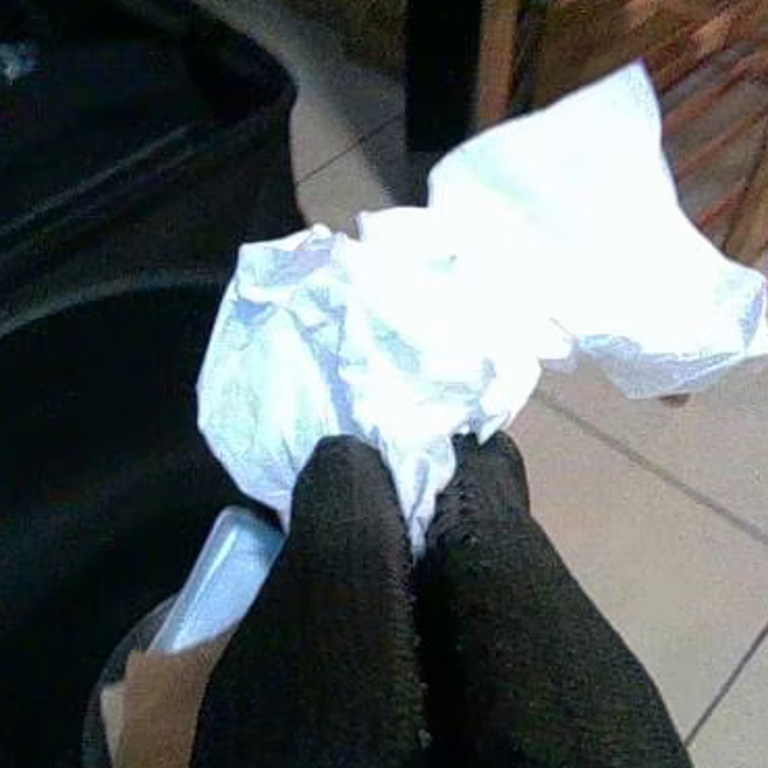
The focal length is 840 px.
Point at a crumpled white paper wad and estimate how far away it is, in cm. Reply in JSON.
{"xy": [480, 335], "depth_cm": 10.1}
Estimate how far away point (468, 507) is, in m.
0.080
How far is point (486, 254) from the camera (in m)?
0.110
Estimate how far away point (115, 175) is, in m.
0.439
